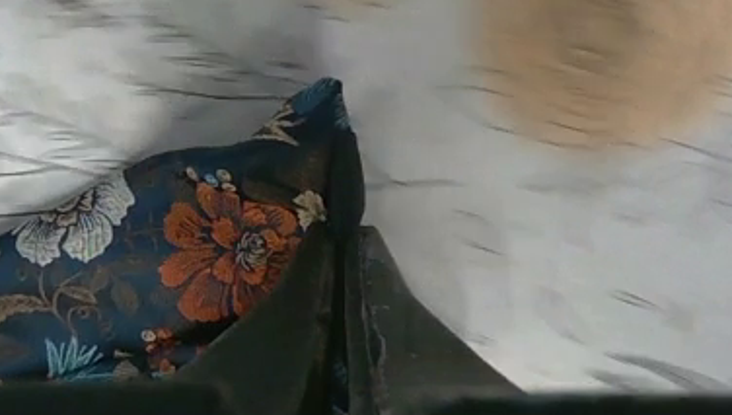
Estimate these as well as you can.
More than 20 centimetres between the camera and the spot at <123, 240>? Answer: nope
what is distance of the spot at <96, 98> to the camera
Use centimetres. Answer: around 15.0 centimetres
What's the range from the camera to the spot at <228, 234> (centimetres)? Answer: around 15.4 centimetres
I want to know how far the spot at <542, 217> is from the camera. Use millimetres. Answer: around 153 millimetres
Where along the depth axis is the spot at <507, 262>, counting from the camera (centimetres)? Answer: around 15.9 centimetres
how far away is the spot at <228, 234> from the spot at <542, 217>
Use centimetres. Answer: around 5.7 centimetres
